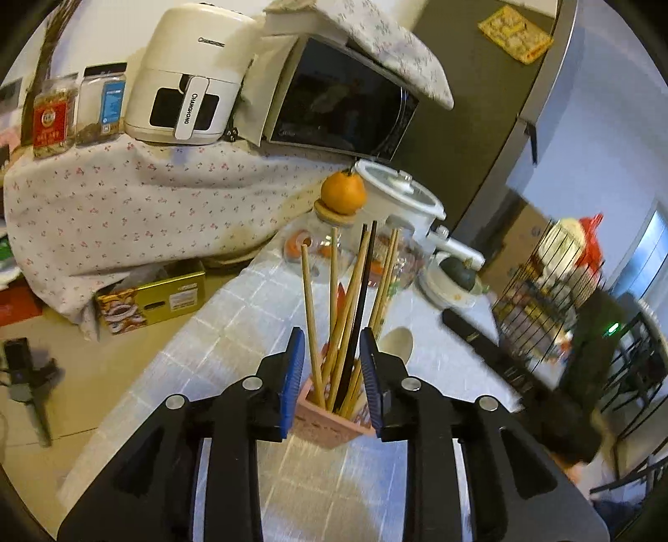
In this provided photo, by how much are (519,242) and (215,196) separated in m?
1.53

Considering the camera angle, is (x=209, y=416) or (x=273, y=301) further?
(x=273, y=301)

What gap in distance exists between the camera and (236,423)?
0.06m

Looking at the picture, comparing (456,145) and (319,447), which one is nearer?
(319,447)

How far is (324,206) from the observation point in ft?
1.44

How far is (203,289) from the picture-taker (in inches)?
22.41

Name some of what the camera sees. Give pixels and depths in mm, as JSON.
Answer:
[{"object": "microwave", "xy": [338, 104], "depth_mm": 487}, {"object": "black remote", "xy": [471, 333], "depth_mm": 172}, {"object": "pink perforated utensil holder", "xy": [329, 421], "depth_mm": 203}]

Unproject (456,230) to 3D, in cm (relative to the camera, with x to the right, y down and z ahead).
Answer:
(43.3, -15.0, 83.0)

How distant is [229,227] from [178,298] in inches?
8.31

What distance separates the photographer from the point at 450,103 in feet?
1.97

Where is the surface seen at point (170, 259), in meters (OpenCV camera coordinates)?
(-0.363, -0.029, 0.488)

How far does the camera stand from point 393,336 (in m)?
0.25

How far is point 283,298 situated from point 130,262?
13.86 inches

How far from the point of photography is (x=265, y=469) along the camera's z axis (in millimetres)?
210

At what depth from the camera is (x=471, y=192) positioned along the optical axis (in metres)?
0.76

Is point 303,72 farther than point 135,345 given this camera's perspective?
No

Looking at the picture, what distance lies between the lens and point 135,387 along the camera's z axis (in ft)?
0.69

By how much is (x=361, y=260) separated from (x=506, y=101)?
847mm
